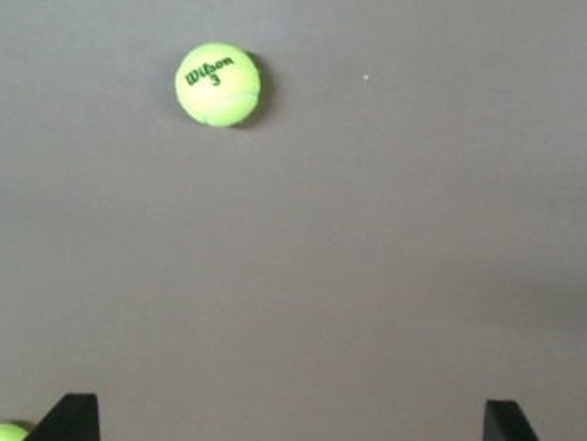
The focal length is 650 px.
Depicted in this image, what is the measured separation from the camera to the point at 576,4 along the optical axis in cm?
51.4

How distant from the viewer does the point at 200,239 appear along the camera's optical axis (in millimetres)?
605

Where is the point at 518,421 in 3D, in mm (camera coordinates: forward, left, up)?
(136, -48, -42)

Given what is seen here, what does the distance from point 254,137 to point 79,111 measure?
0.164 m

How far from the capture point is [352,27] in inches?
21.54

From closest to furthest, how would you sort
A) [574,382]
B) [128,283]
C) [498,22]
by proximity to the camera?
1. [498,22]
2. [574,382]
3. [128,283]

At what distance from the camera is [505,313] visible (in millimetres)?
571

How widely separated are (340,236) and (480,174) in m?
0.134

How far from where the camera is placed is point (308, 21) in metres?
0.552

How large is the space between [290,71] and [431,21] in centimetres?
12.8

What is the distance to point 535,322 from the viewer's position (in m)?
0.569

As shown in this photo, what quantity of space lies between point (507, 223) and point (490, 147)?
0.222 ft

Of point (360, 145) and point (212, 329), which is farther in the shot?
point (212, 329)

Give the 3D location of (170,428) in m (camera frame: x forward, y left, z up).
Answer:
(0.646, 0.118, -0.200)

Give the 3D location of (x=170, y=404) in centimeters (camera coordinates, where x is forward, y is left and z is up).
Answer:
(64.1, 11.7, -17.6)

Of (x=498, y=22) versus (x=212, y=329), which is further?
(x=212, y=329)

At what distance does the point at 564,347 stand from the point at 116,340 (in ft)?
1.356

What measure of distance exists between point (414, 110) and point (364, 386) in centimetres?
25.6

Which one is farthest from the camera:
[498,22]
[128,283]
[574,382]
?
[128,283]

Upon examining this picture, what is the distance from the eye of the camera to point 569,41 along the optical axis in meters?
0.520

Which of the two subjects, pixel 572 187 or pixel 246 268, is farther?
pixel 246 268

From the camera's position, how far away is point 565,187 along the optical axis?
54.3 centimetres

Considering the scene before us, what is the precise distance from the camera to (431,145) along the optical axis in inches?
21.84
